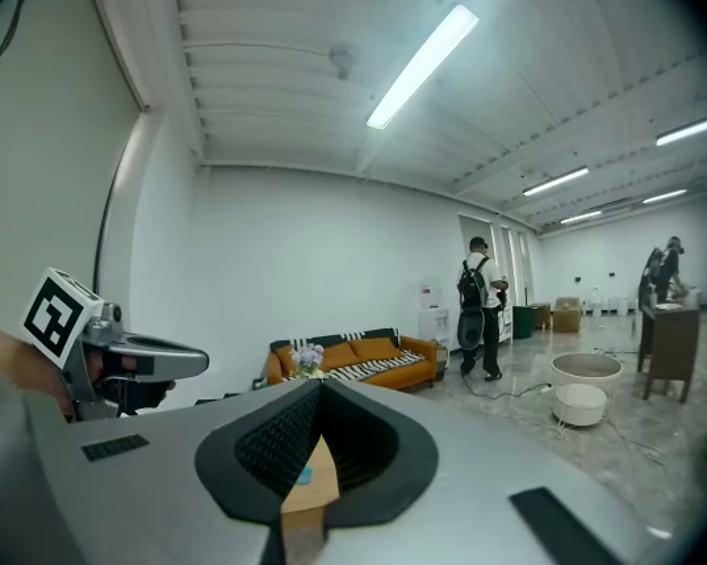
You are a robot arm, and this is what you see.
Input: How far from the camera would you say the spot at pixel (369, 275) is (metres)? Roughly is fine.
Output: About 2.5m.
Input: Calculate the distance from the spot at pixel (369, 275) to the spot at pixel (279, 339). Use metres. Roughly is fine.
Output: About 1.3m.
Input: Taking depth into account, what's the distance between the spot at pixel (251, 170) and the spot at pixel (271, 273) (metres)? Roughly is fine.
Output: About 1.3m.
Input: Is the spot at pixel (170, 170) farther from the camera than the spot at pixel (279, 339)? Return a boolean.
Output: False
Input: How far is it from the spot at pixel (170, 170) over to the spot at pixel (259, 333) (metres)? Roughly is fine.
Output: About 1.8m.
Input: Need depth of the spot at pixel (251, 170) from the camera. Use metres. Roughly is fine.
Output: About 2.0m.
